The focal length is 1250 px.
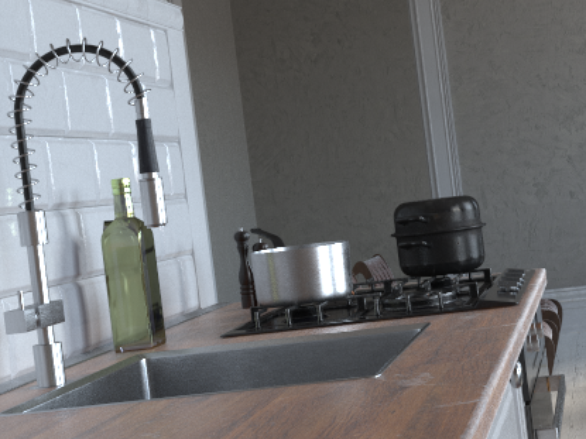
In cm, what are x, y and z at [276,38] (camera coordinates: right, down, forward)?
(-14, -152, 1059)

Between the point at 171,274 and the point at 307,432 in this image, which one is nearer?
the point at 307,432

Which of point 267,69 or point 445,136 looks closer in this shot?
point 445,136

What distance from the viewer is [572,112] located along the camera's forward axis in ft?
25.4

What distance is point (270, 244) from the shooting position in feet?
35.0

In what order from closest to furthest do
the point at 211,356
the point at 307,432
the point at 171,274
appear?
1. the point at 307,432
2. the point at 211,356
3. the point at 171,274

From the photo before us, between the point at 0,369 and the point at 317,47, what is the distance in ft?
29.0

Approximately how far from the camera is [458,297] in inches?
88.6

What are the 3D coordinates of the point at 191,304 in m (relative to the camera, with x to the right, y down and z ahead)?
(-0.21, 0.18, 2.67)

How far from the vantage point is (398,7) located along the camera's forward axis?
33.9ft

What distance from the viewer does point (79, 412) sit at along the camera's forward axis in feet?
4.90

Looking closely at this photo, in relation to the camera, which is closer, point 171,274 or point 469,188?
point 171,274

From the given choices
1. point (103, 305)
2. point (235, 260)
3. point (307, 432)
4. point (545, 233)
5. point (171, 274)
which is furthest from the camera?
point (235, 260)

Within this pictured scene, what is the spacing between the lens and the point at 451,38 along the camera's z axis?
7901 millimetres

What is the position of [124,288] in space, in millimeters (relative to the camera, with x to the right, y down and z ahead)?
(-267, 111, 2085)

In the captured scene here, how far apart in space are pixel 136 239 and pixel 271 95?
8602 mm

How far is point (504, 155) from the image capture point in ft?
25.8

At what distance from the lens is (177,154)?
2.68m

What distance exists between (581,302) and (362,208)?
305 centimetres

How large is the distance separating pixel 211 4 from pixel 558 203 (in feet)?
12.1

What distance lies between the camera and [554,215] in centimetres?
780

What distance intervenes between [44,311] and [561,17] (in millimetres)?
6452

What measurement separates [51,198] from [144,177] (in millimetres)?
387
